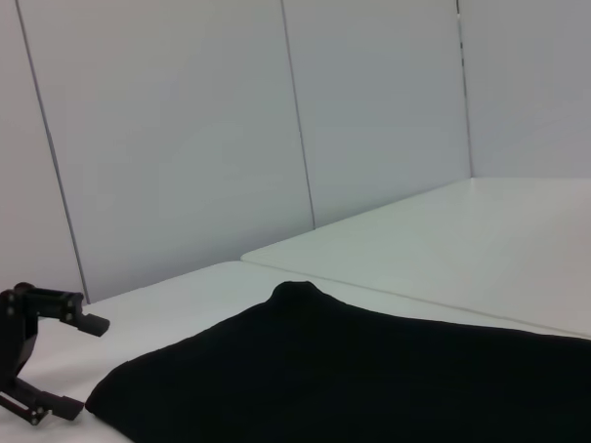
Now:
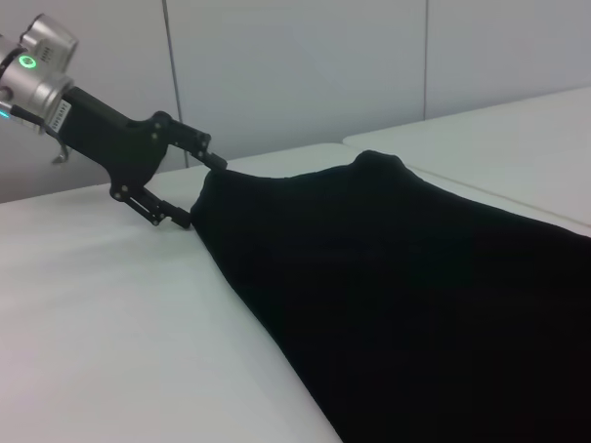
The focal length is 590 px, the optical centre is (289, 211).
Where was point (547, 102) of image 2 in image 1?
[419, 199]
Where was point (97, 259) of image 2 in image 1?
out of view
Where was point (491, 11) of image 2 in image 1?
[356, 127]
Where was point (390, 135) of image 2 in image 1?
[285, 246]
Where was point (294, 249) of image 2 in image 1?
[203, 374]
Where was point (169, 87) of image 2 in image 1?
[62, 230]
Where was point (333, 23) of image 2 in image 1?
[217, 153]
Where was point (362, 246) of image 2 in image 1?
[269, 359]
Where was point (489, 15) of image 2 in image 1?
[355, 130]
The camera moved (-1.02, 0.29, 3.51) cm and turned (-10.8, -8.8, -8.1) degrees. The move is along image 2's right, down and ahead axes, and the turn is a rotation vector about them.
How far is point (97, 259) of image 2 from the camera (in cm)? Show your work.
In image 1: out of view, so can't triangulate
Depth by eye: about 52.4 cm
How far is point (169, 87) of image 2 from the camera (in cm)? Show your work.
In image 1: (62, 230)
Lens distortion: small
Corrected for the turn = (62, 230) rotated by (10.8, 8.8, 8.1) degrees = (166, 95)
Shift in y = 95 - 87 = 8 px, too small to triangulate
Depth by eye: about 79.9 cm
